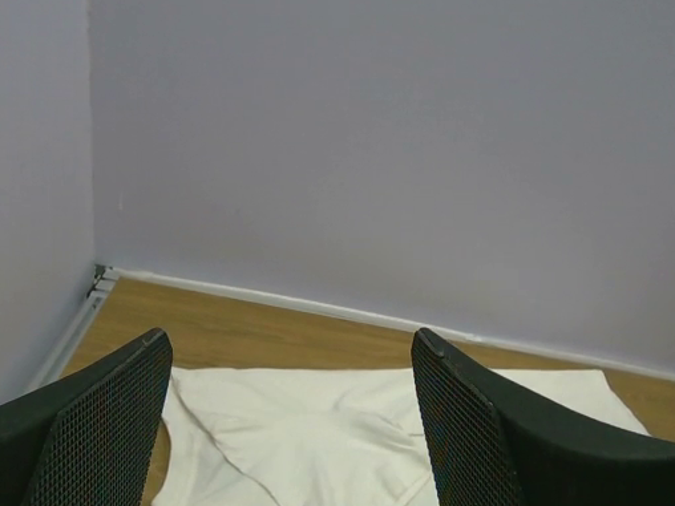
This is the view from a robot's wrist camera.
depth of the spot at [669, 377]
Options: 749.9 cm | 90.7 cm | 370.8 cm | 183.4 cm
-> 90.7 cm
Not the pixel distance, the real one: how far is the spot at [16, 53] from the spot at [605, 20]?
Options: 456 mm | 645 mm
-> 645 mm
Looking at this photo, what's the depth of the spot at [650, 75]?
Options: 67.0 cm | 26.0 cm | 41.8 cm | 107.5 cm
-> 67.0 cm
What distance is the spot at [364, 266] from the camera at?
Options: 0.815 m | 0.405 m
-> 0.815 m
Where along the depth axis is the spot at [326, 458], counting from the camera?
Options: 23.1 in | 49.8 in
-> 23.1 in
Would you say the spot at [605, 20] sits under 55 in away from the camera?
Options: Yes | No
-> Yes
